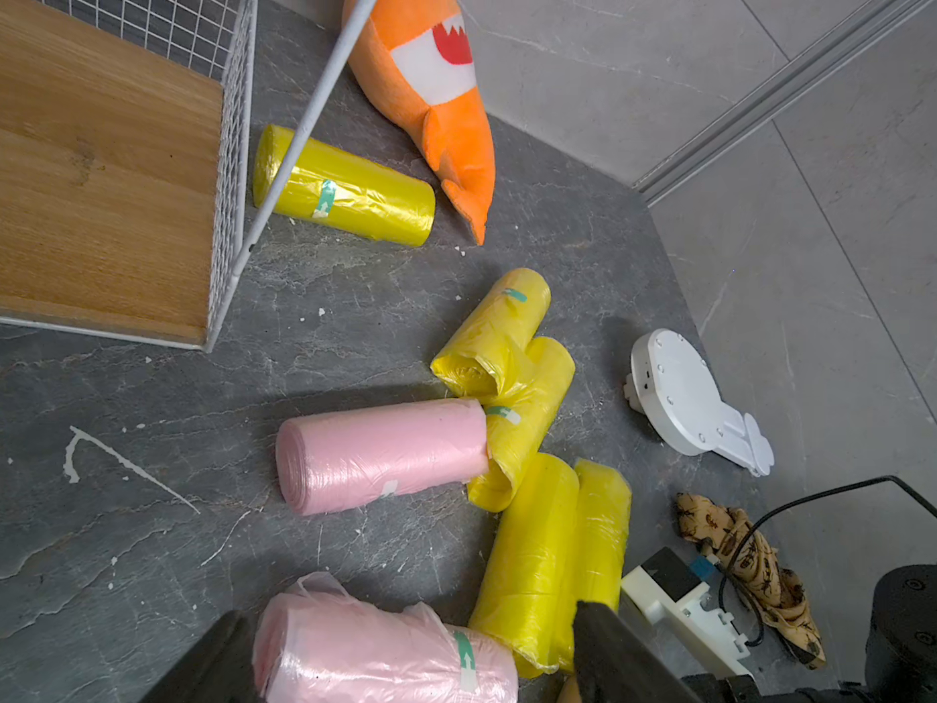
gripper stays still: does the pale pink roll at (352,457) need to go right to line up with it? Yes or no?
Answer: Yes
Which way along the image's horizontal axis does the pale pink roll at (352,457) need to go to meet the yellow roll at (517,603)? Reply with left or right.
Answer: Right
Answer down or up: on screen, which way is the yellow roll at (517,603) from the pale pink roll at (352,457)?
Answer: Down
